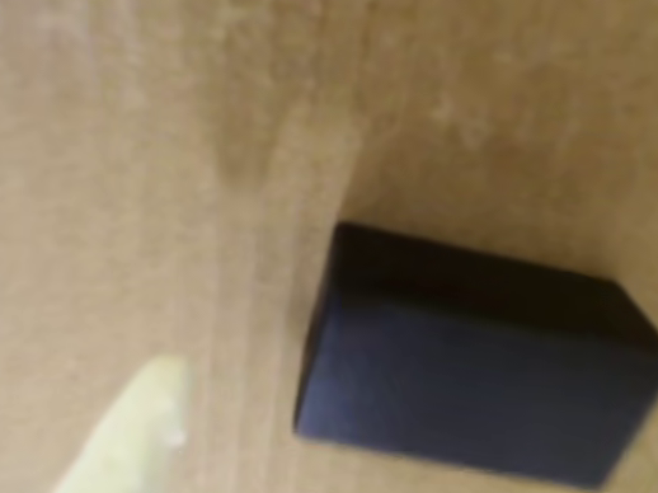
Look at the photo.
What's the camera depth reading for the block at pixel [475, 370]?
10.4 cm

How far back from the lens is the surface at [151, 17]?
9.8 cm

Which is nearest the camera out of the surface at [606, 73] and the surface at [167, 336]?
the surface at [606, 73]

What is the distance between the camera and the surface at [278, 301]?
12.2 cm

